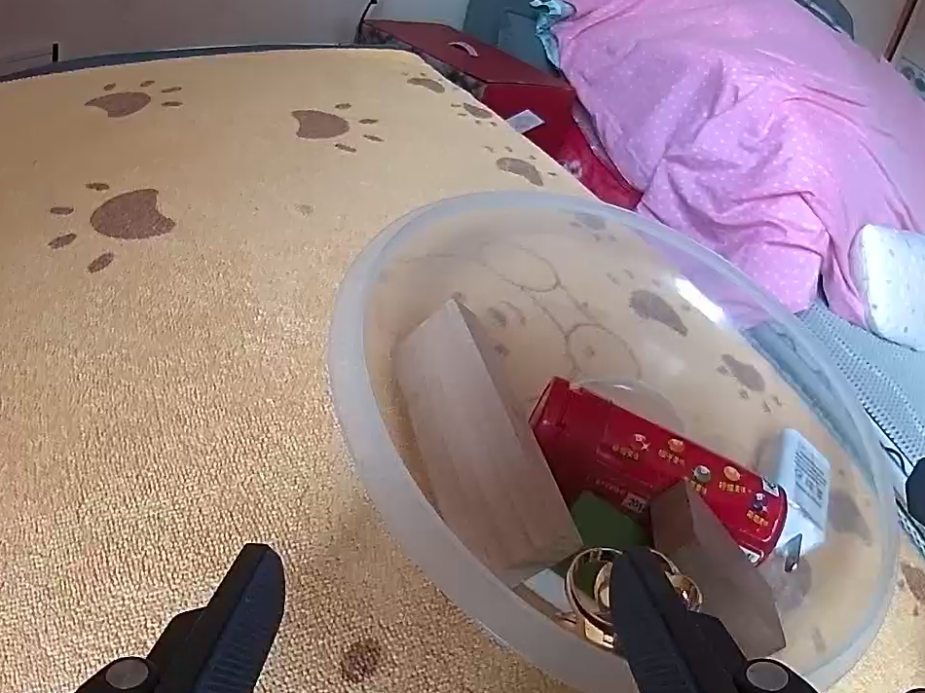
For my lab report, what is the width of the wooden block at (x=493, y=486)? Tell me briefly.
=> To fit around the wooden block at (x=493, y=486), the fingers should spread 3.3 cm.
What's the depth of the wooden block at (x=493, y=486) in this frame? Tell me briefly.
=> The wooden block at (x=493, y=486) sits 15.8 cm from the camera.
